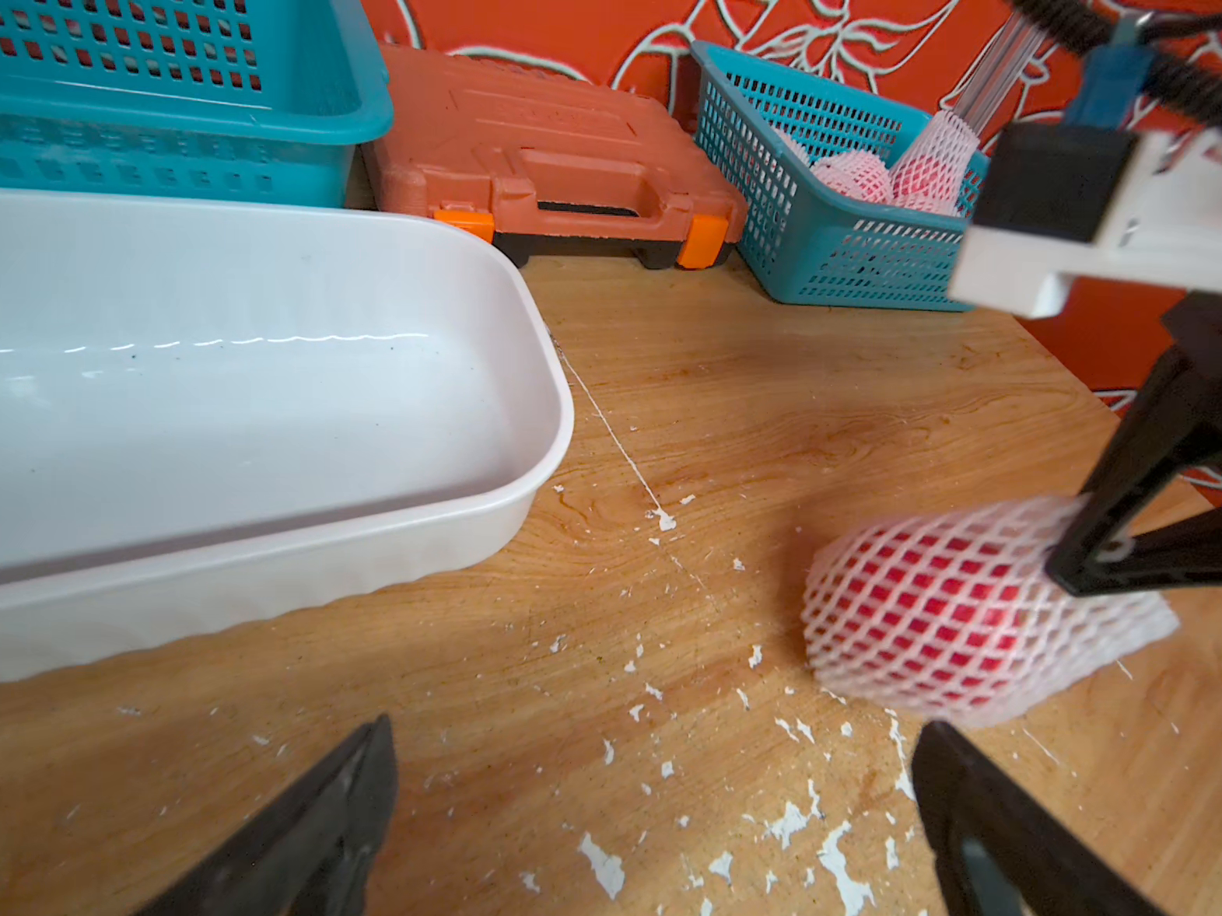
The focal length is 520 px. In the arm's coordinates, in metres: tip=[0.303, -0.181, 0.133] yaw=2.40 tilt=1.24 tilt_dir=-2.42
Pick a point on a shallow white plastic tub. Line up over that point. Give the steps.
Shallow white plastic tub: pixel (236, 413)
Going straight down, the gripper lands at: (552, 851)
Gap right in the image: about -0.162 m
Gap up in the image: about 0.142 m
Image right, in the arm's axes = (cos(yaw), sin(yaw)) = (cos(2.40), sin(2.40)) = (-0.737, 0.675)
Image up, in the arm's axes = (-sin(yaw), cos(yaw)) = (-0.675, -0.737)
Move = gap right * image right + gap up * image up = -0.162 * (-0.737, 0.675) + 0.142 * (-0.675, -0.737) = (0.024, -0.214) m
Goal = tip + move = (0.303, -0.181) + (0.024, -0.214) = (0.327, -0.395) m
Distance to move = sqrt(0.024^2 + (-0.214)^2) = 0.215 m
Lined up to begin with (within 0.02 m)? 0.215 >= 0.02, so no
